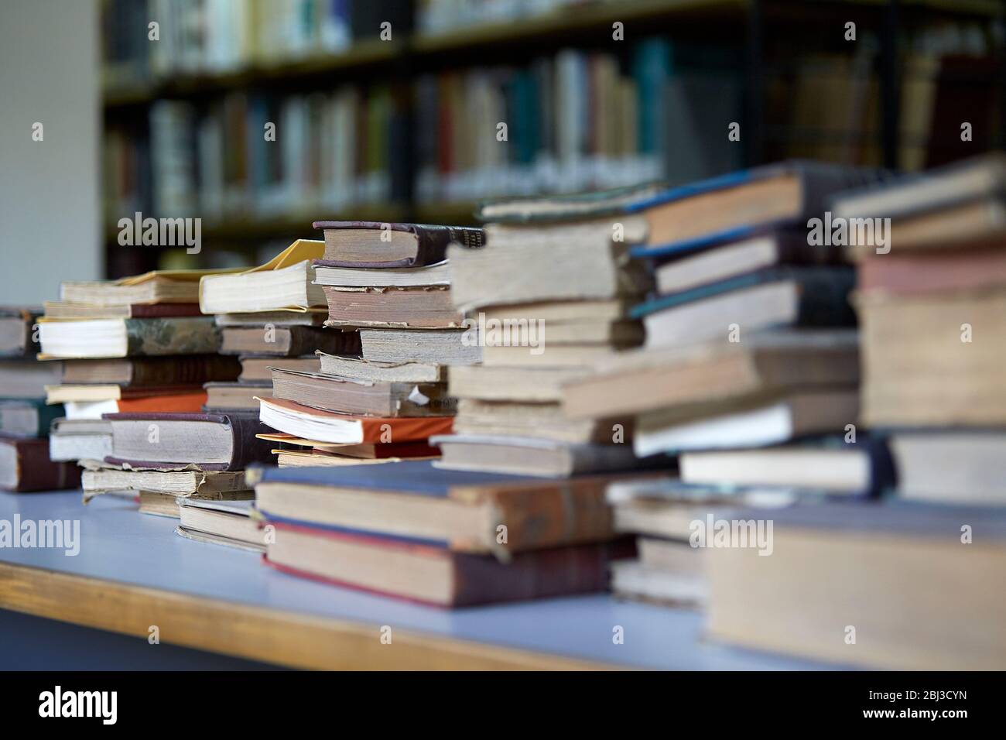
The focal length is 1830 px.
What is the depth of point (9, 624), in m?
1.86
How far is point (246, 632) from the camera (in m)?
1.39
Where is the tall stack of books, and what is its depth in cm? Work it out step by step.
Pixel: (731, 364)
Endpoints: (674, 600), (780, 165)
Size in pixels = sqrt((780 - 674)**2 + (600 - 165)**2) = 448 px
True size ~ 32.5 cm
Distance = focal length * true size / size in pixels = 1830 * 32.5 / 448 = 132.8 cm
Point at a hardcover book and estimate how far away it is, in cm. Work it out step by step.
Pixel: (391, 243)
Endpoints: (325, 244), (484, 241)
Size in pixels = sqrt((484 - 325)**2 + (244 - 241)**2) = 159 px
True size ~ 14.7 cm
Distance = focal length * true size / size in pixels = 1830 * 14.7 / 159 = 169.2 cm
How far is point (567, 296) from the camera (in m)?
1.44
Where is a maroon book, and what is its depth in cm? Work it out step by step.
Pixel: (439, 568)
Endpoints: (264, 556), (632, 556)
Size in pixels = 632 - 264 = 368 px
True size ~ 28.1 cm
Distance = focal length * true size / size in pixels = 1830 * 28.1 / 368 = 139.7 cm
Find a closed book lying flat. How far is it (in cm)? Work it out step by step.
Pixel: (439, 506)
Endpoints: (258, 495), (609, 515)
Size in pixels = sqrt((609 - 258)**2 + (515 - 495)**2) = 352 px
True size ~ 26.6 cm
Distance = focal length * true size / size in pixels = 1830 * 26.6 / 352 = 138.3 cm
